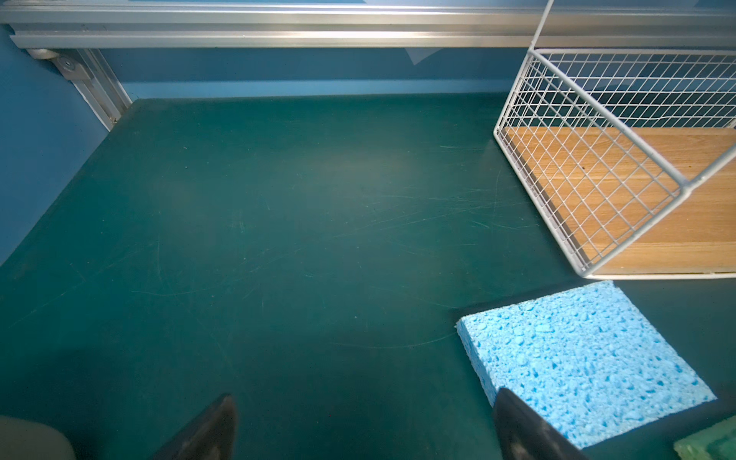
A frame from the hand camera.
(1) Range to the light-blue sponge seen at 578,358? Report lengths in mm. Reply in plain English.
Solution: It's roughly 150 mm from the lens.
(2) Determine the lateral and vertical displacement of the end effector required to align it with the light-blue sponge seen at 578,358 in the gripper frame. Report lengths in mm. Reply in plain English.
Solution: Go 125 mm right and 36 mm down.
